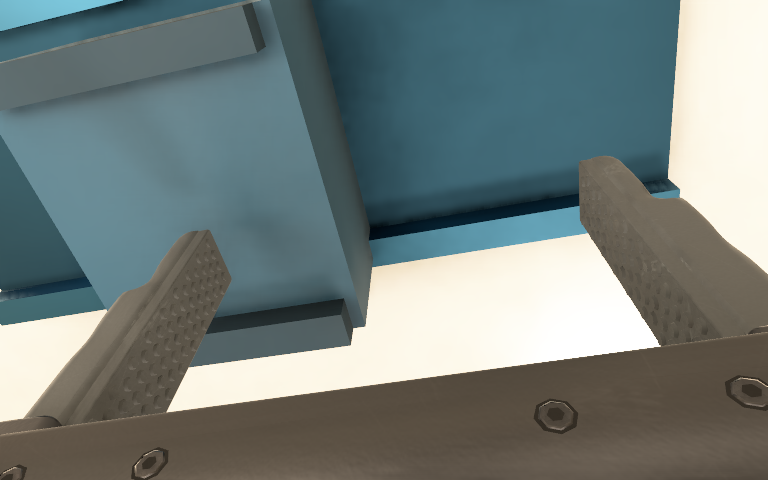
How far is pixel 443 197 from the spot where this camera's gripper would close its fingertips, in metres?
0.090

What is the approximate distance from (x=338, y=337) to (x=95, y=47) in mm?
121

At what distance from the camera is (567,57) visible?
204 millimetres

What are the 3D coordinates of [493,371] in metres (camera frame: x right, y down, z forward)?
(0.014, 0.017, 0.064)

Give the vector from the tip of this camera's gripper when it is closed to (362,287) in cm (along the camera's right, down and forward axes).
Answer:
(-1.1, 2.4, 5.2)

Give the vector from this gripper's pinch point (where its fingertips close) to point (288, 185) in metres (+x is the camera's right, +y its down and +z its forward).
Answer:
(-0.035, -0.014, 0.016)

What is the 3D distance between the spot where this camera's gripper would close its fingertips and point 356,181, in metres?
0.083

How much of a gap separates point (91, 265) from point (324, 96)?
10.9 centimetres

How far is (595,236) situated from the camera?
0.134 meters

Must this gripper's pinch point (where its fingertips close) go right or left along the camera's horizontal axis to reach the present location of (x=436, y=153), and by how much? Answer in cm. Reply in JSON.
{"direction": "right", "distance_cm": 2.2}

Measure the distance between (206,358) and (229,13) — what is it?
0.128m

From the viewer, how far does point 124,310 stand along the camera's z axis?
0.122 m

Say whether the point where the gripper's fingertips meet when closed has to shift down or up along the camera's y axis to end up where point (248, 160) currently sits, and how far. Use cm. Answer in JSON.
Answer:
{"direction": "up", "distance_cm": 2.1}

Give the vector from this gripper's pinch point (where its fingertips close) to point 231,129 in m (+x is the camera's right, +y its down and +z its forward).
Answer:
(-0.051, -0.031, 0.007)

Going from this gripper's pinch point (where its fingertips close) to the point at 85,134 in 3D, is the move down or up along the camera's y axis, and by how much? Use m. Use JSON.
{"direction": "up", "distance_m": 0.030}

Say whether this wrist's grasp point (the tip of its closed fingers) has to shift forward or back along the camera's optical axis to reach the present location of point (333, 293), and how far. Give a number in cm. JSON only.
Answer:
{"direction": "forward", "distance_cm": 3.8}

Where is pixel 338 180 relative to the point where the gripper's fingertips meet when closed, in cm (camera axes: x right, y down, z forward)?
(-2.0, -1.8, 4.0)

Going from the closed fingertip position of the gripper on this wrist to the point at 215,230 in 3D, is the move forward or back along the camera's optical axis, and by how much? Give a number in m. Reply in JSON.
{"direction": "forward", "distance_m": 0.026}

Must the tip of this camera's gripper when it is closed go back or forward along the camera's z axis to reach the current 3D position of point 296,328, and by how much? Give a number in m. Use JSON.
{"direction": "forward", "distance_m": 0.034}

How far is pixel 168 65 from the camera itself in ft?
0.461
